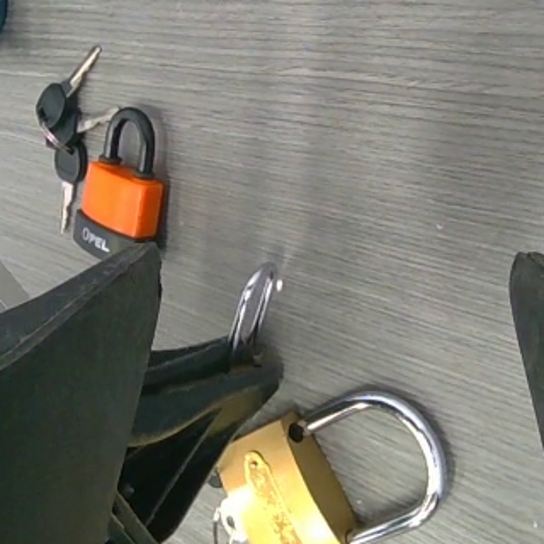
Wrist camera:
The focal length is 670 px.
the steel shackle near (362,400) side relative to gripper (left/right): right
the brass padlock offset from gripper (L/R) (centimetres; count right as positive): -2.2
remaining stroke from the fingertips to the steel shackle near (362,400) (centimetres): 2.3
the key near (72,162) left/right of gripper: left
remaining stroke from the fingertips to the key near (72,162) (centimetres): 15.1
